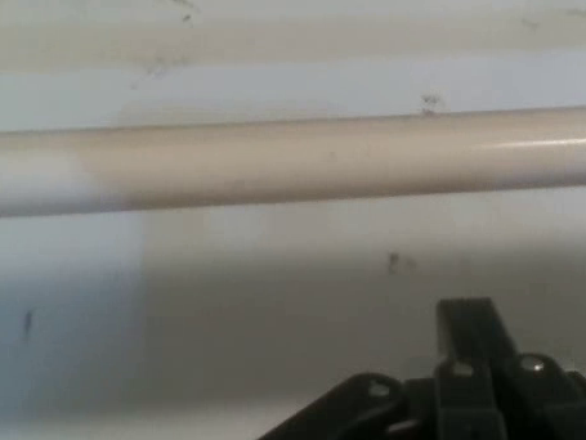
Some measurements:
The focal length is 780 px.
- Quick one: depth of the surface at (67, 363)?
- Roughly 28 centimeters
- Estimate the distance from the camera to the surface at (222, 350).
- Roughly 28 centimeters
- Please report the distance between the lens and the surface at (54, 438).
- Roughly 27 centimeters
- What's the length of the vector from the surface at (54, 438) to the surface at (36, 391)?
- Roughly 2 centimeters
